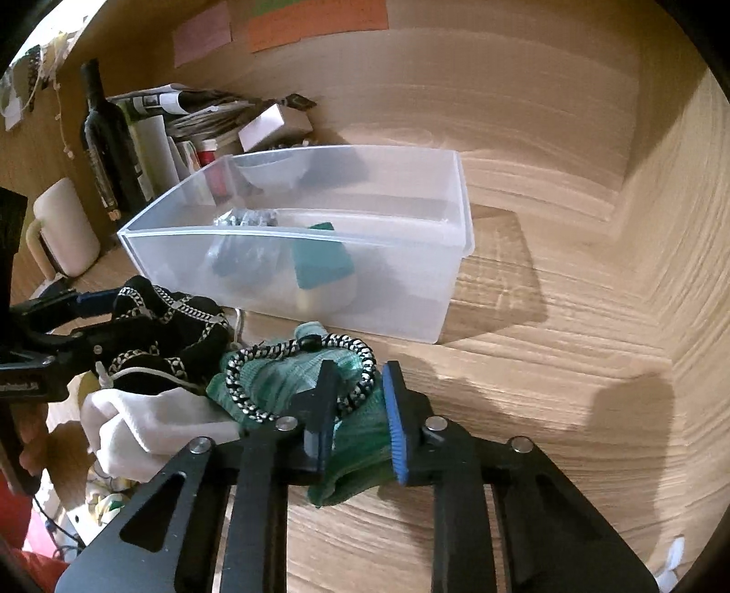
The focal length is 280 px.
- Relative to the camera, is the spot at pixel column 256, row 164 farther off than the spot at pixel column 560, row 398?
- yep
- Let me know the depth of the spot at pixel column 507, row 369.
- roughly 146 millimeters
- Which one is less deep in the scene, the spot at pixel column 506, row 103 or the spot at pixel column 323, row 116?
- the spot at pixel column 506, row 103
